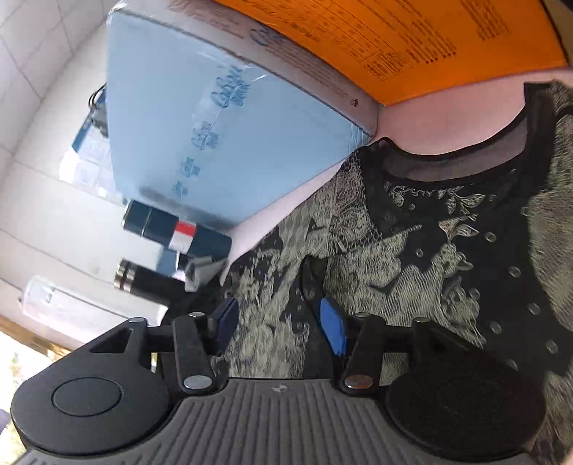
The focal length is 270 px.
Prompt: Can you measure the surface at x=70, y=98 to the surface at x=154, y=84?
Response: 304.3 cm

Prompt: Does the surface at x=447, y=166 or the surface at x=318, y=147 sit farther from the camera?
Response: The surface at x=318, y=147

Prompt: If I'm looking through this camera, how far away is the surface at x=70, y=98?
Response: 196.4 cm

